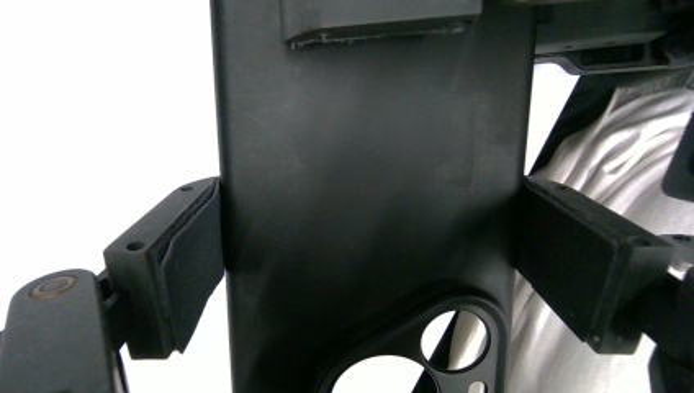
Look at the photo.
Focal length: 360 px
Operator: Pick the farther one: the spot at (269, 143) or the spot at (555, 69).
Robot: spot at (555, 69)
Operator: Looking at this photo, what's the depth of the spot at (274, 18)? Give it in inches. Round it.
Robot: 3
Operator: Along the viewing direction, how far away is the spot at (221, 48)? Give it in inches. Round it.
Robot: 3
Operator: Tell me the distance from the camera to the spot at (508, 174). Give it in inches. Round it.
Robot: 3
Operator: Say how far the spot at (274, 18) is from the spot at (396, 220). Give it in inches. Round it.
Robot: 2
